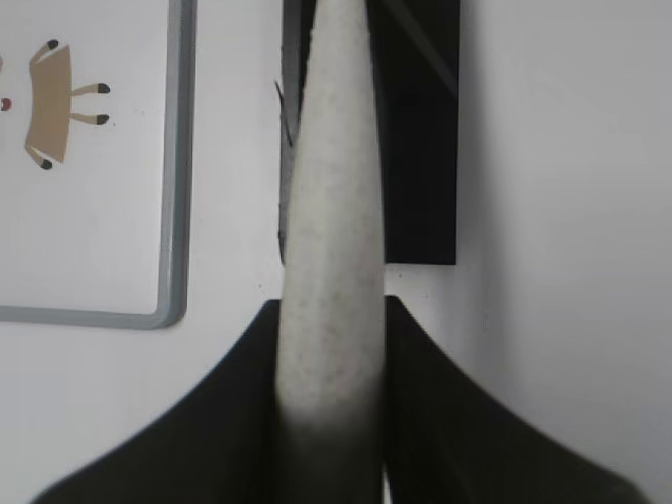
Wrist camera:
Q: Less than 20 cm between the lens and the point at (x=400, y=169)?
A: Nope.
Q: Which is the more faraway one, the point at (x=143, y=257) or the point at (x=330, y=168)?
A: The point at (x=143, y=257).
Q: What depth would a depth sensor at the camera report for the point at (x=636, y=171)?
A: 22.8 cm.
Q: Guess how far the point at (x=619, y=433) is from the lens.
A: 23.1 cm.
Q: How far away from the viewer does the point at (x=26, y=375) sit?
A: 28.1 cm.
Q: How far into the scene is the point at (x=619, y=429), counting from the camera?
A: 23.1 cm.
